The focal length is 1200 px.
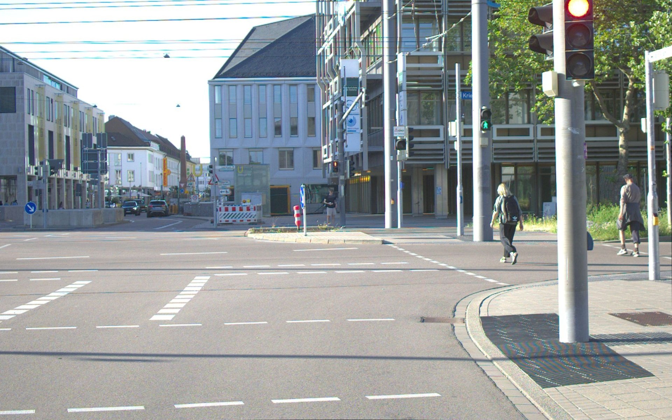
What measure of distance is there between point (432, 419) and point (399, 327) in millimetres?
5108

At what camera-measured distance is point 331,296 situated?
648 inches

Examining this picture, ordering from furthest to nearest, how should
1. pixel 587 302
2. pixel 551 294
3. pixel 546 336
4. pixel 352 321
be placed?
pixel 551 294 > pixel 587 302 > pixel 352 321 > pixel 546 336

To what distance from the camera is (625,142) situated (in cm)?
6669

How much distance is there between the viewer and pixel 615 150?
67.7 m

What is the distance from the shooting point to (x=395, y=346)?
11.5 m

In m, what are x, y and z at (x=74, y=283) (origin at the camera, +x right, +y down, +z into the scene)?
(-4.13, 1.23, 19.12)

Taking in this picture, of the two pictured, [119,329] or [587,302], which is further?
[587,302]

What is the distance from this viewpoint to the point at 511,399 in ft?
28.3

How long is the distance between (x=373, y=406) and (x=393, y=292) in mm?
8924

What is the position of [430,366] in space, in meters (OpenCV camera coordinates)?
(0.83, 1.36, 10.24)

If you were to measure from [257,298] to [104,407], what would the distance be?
808 cm

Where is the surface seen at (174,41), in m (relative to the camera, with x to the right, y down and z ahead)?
(-4.54, -4.64, 34.11)

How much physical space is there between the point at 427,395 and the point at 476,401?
1.56 feet

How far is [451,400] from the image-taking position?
28.2ft

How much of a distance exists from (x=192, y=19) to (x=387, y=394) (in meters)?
29.4

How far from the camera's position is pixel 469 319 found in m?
13.8

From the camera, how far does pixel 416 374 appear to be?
9756 millimetres

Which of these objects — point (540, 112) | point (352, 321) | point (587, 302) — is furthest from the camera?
point (540, 112)

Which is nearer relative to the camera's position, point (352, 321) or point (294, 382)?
point (294, 382)

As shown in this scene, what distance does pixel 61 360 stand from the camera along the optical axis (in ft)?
34.5

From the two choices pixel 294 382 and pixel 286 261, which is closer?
pixel 294 382

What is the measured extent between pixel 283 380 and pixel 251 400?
988mm
